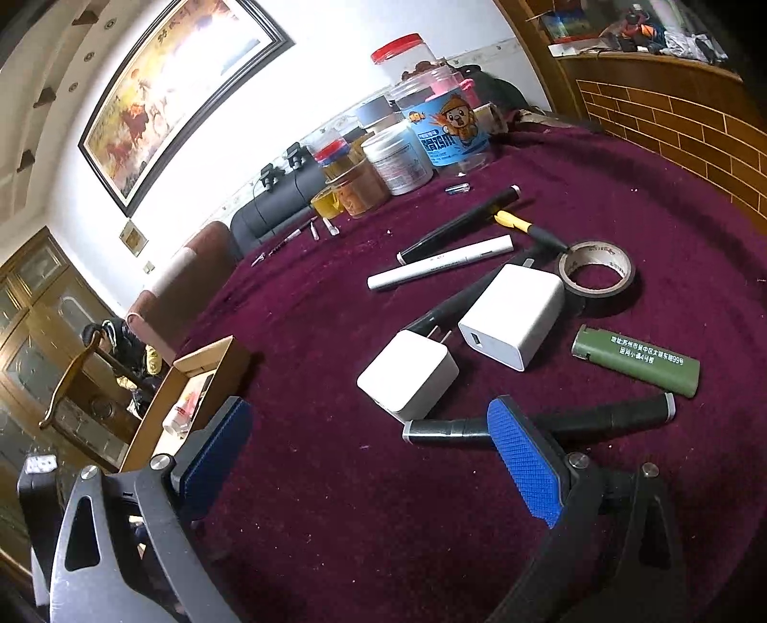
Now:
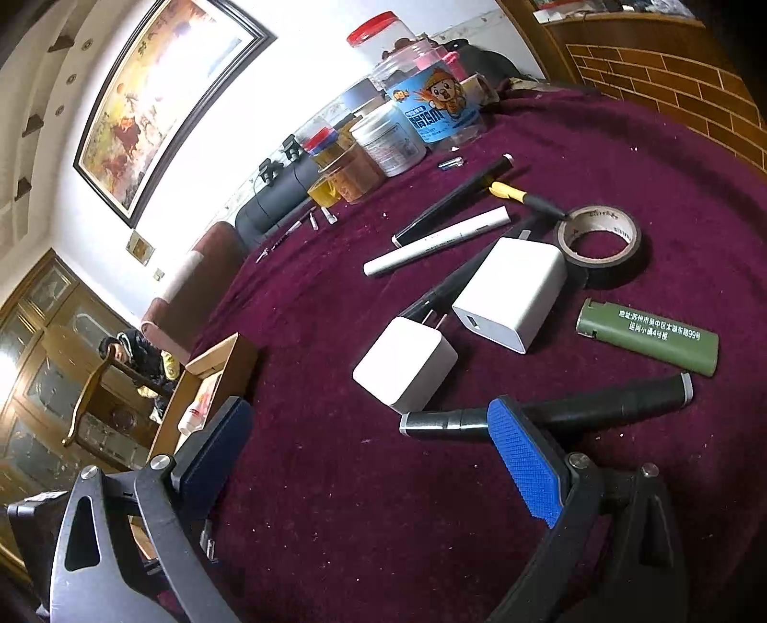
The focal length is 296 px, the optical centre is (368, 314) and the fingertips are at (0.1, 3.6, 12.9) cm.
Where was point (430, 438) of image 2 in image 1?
[430, 445]
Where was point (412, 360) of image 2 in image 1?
[418, 371]
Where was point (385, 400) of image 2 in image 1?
[389, 408]
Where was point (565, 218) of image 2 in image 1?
[567, 250]
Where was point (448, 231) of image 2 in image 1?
[453, 253]
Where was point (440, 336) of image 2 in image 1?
[445, 350]
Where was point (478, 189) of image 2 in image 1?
[484, 216]
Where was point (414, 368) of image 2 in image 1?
[420, 378]
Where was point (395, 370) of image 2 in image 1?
[401, 378]
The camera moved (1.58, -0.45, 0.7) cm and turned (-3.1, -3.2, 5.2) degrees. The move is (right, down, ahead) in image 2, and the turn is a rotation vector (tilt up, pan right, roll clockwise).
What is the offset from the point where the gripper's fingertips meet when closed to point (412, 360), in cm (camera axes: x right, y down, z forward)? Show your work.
Same point in image 1: (418, 371)
Lens distortion: small
With the camera's turn undone = (418, 371) rotated by (3.1, 3.2, -5.2) degrees = (439, 350)
Shift in x = 439 - 412 = 27 px
Pixels from centre = 439 - 368 = 71 px
Depth = (focal length * move right - pixels from centre * move ahead) / shift = (296 * 1.58 - 71 * 0.7) / 27 = (467.68 - 49.7) / 27 = 417.98 / 27 = 15.5 cm
Right of the camera = (x - centre x) * depth / focal length = (412 - 368) * 15.5 / 296 = 2.3 cm
Down from the camera = (y - centre y) * depth / focal length = (360 - 314) * 15.5 / 296 = 2.4 cm
Offset = (right, down, depth) - fingertips = (2.3, 2.4, 15.5) - (0.1, 3.6, 12.9) = (2.2, -1.2, 2.6) cm
Would the fingertips close on that exact spot? no
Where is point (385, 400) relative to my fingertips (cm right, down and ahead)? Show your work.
Same point in image 1: (389, 408)
Lens distortion: small
With the camera's turn undone = (389, 408) rotated by (3.1, 3.2, -5.2) degrees = (413, 388)
Shift in x = 413 - 385 = 28 px
Pixels from centre = 413 - 368 = 45 px
Depth = (focal length * move right - pixels from centre * move ahead) / shift = (296 * 1.58 - 45 * 0.7) / 28 = (467.68 - 31.5) / 28 = 436.18 / 28 = 15.6 cm
Right of the camera ~ 0.9 cm
Down from the camera ~ 4.7 cm
Offset = (right, down, depth) - fingertips = (0.9, 4.7, 15.6) - (0.1, 3.6, 12.9) = (0.8, 1.1, 2.7) cm
Would the fingertips close on that exact spot? no
